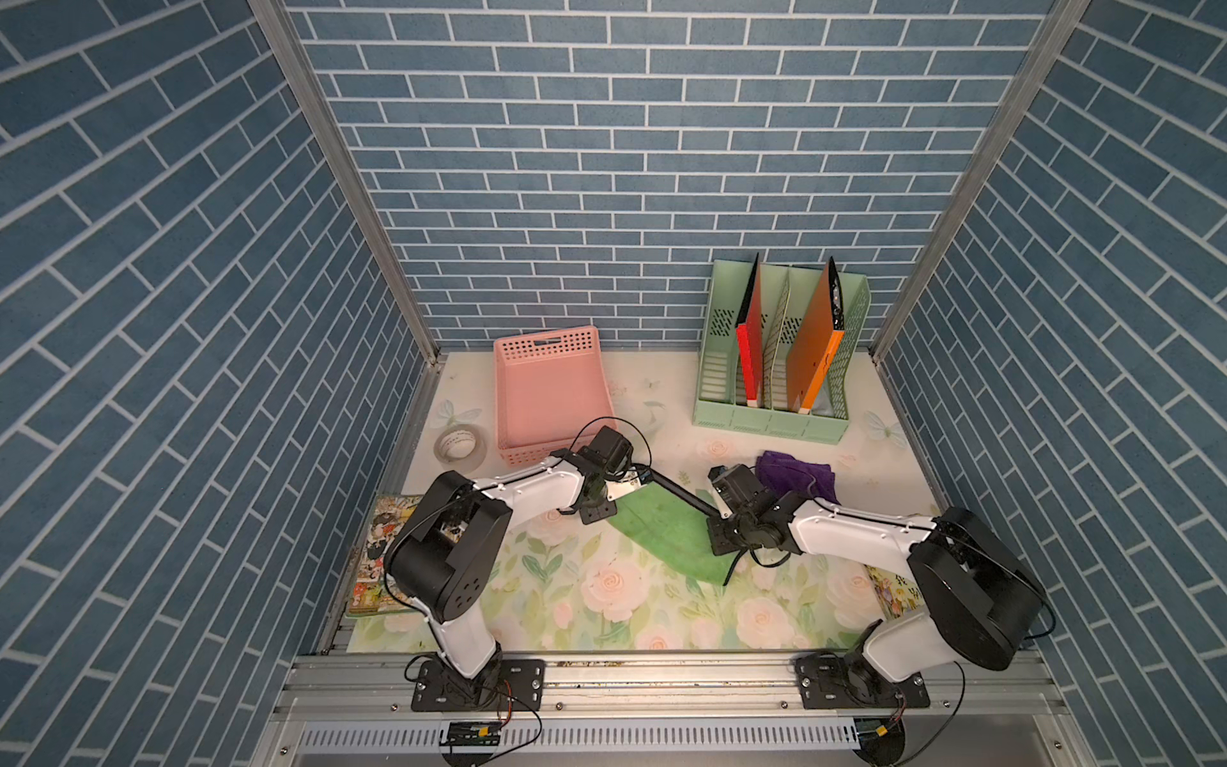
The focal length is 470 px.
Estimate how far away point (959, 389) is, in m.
0.970
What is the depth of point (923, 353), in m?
1.095
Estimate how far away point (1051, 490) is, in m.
0.754
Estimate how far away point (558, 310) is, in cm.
117.7
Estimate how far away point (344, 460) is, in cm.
91.4
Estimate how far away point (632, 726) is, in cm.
71.9
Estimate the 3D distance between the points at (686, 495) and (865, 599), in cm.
36.9
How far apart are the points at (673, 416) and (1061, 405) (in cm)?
69.4
